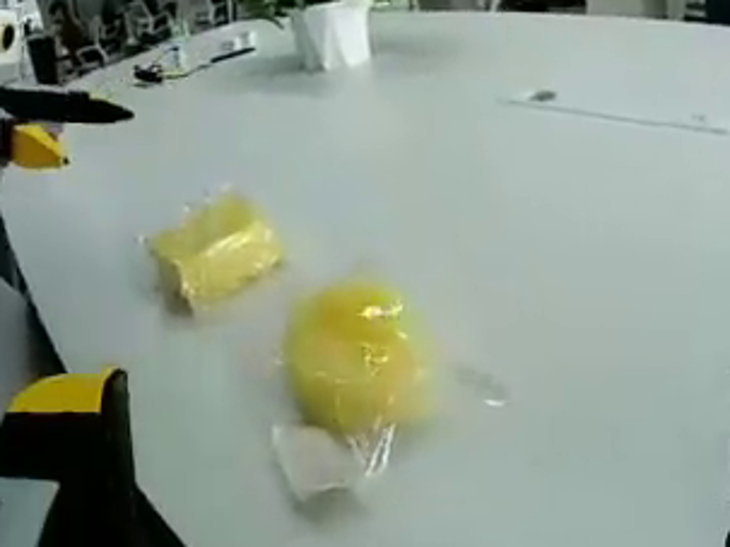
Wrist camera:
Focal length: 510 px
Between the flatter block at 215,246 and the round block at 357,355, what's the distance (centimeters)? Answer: approx. 16.6 cm
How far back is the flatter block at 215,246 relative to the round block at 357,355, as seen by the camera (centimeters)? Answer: approx. 11.3 cm
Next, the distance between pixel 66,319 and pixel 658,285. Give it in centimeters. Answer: approx. 44.5 cm
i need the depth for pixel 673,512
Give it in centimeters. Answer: approx. 17.6 cm
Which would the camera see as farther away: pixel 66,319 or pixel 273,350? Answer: pixel 66,319
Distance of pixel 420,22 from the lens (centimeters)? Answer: approx. 126.6 cm
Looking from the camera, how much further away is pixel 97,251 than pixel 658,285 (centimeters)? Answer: approx. 16.7 cm
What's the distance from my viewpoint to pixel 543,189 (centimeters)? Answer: approx. 42.5 cm
